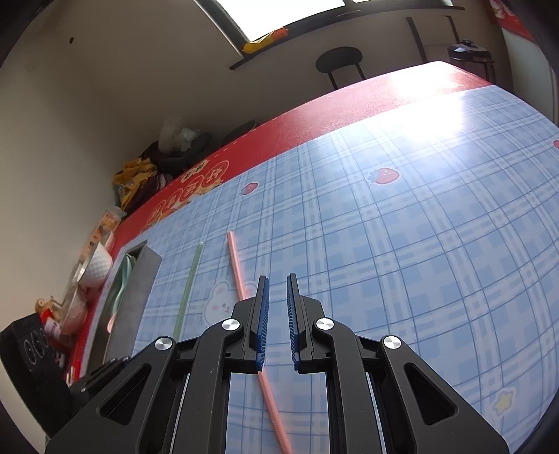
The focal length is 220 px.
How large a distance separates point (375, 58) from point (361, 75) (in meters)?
0.189

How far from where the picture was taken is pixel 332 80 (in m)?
0.855

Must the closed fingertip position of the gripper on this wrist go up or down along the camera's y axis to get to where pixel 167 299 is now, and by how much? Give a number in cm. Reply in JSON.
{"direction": "down", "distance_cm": 4.9}

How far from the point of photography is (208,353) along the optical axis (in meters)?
0.062

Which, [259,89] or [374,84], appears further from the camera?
[259,89]

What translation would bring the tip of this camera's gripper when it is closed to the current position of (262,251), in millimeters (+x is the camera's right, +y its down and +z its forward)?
(-13, -18, 75)

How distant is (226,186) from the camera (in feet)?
1.125

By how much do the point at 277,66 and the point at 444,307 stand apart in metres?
1.183

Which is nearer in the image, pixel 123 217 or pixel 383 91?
pixel 383 91

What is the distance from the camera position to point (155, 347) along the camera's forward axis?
0.060m

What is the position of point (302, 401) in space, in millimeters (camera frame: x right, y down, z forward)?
(16, 104, 102)

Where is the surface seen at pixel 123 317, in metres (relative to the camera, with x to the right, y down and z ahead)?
(-0.204, 0.115, 0.220)

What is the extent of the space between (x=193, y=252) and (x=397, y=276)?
240 mm

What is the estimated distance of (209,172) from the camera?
0.446 meters

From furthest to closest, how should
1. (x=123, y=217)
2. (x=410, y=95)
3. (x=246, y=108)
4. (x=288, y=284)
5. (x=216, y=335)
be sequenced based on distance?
(x=246, y=108) → (x=123, y=217) → (x=410, y=95) → (x=288, y=284) → (x=216, y=335)

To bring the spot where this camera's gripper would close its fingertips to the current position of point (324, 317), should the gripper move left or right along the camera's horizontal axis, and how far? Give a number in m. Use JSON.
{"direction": "right", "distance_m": 0.020}

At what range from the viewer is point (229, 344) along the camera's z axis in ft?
0.230

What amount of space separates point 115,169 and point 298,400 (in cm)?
132.0

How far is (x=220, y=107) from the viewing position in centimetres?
103.5

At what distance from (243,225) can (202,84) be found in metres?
1.117

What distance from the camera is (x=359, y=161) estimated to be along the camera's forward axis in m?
0.210

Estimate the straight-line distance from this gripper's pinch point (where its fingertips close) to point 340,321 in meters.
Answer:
0.045

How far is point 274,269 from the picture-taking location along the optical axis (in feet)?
0.601

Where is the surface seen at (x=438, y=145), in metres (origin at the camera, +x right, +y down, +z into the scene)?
(0.167, -0.089, 0.161)

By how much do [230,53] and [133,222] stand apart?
3.096 ft

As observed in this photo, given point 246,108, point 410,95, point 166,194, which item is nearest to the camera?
point 410,95

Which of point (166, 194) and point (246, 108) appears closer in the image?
point (166, 194)
